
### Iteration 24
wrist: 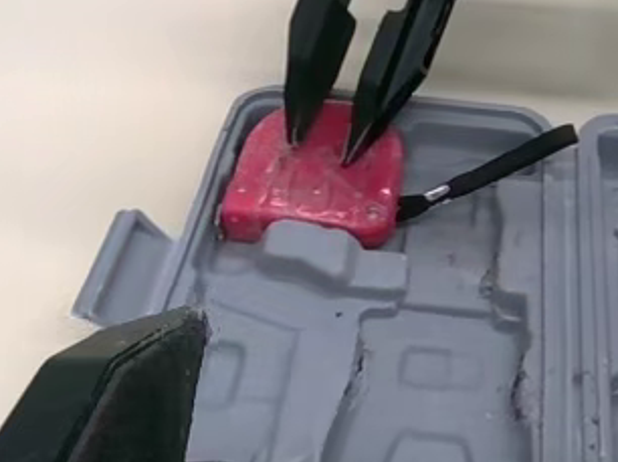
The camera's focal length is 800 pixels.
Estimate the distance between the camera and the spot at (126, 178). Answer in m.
approximately 0.310 m
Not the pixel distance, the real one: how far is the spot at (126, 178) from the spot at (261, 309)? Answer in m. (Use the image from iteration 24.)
approximately 0.089 m
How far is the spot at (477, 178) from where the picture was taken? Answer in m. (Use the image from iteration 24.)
approximately 0.269 m

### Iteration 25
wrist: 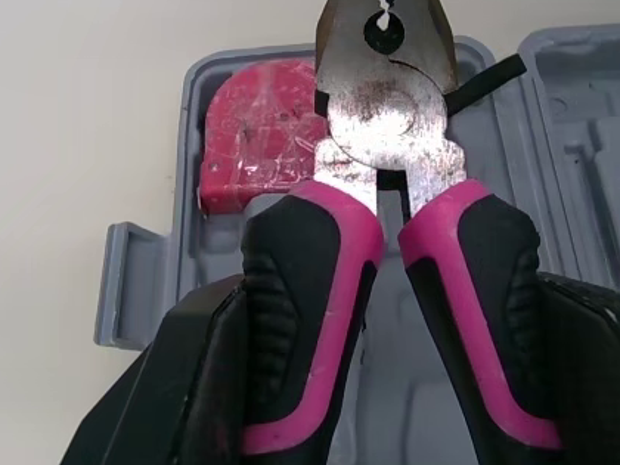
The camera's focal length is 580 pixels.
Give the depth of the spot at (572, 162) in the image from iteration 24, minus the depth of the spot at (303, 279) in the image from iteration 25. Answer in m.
0.187 m
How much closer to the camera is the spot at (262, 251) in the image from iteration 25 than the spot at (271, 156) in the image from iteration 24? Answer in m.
0.195 m
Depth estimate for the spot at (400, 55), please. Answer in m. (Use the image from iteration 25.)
approximately 0.108 m
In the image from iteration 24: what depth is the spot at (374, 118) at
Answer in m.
approximately 0.267 m
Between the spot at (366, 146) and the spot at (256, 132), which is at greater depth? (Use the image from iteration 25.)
the spot at (256, 132)
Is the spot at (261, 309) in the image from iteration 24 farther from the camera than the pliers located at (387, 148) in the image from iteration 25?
yes
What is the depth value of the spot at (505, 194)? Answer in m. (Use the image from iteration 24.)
approximately 0.269 m
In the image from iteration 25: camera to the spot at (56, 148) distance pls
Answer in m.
approximately 0.245 m
